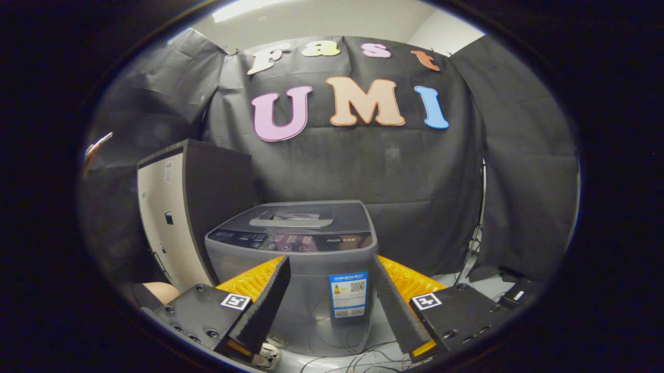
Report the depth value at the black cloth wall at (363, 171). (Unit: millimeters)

678 millimeters.

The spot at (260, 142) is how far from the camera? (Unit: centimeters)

67.2 centimeters.

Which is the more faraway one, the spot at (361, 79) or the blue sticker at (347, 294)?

The spot at (361, 79).

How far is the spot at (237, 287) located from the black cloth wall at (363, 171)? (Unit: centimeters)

64.7 centimeters.

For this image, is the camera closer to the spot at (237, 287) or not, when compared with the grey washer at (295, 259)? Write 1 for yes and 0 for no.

1

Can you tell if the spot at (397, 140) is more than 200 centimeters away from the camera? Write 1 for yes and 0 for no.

0

